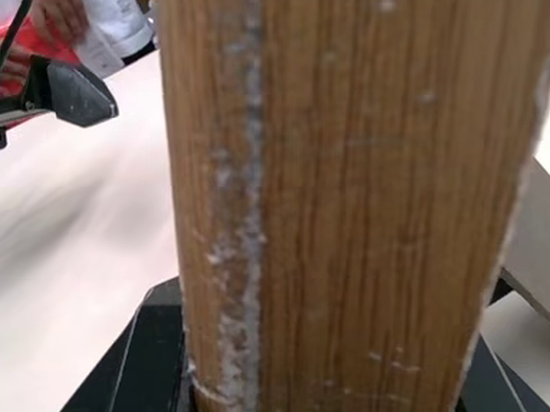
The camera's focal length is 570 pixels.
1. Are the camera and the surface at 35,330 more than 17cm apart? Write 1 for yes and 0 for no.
1
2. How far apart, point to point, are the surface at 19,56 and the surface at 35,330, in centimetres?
Around 14.2cm.
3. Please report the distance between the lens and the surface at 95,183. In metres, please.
Around 0.410m.
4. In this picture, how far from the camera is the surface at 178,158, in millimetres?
Around 55mm.
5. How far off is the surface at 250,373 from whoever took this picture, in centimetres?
Around 5.5cm.
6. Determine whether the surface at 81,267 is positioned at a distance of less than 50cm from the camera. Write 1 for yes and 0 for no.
1
